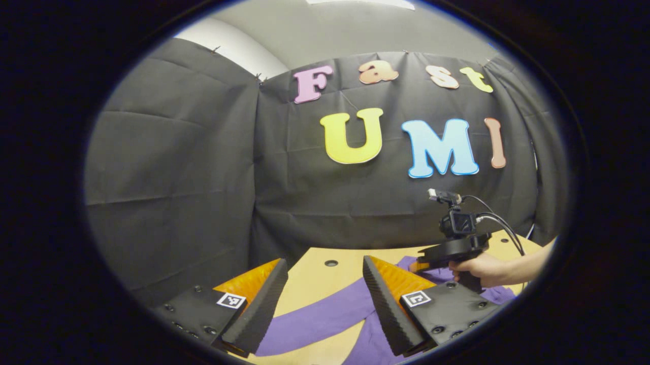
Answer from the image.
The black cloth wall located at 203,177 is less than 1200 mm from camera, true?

yes

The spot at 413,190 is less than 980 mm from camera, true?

yes

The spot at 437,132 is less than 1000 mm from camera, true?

yes

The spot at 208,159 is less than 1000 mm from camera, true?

yes

